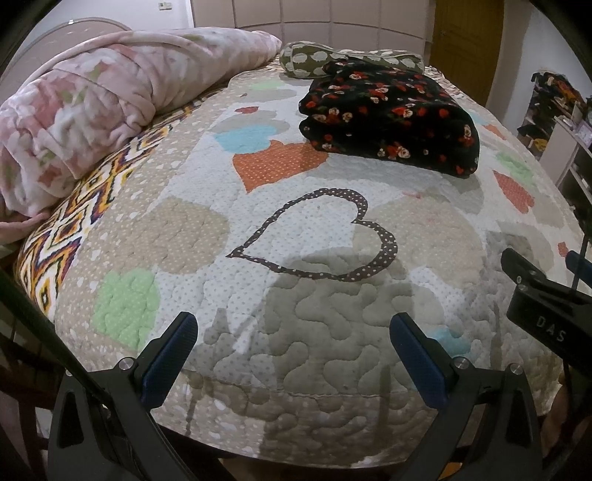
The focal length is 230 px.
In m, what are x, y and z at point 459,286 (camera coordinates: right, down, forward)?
(0.131, 0.030, 0.144)

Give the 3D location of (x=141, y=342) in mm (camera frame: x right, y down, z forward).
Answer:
(-110, 68, 128)

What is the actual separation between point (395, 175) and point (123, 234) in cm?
30.3

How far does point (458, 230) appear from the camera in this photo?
17.7 centimetres

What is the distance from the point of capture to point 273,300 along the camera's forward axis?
0.485 ft

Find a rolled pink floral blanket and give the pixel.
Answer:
(93, 111)

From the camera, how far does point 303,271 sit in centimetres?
16.2

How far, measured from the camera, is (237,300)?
14.7 centimetres

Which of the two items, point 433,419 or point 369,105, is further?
point 369,105

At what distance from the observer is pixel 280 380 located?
0.119 metres

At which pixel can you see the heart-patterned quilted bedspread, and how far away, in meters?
(296, 333), 0.134 meters

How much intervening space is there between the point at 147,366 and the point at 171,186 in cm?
22.7

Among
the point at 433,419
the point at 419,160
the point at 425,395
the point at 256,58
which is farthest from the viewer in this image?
the point at 256,58

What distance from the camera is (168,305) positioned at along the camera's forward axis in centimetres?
14.4

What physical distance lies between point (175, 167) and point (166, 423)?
0.282 meters

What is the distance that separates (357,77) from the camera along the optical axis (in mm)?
244

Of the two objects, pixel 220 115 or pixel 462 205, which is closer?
pixel 462 205

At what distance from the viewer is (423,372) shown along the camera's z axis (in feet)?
0.224

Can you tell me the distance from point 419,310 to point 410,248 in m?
0.054
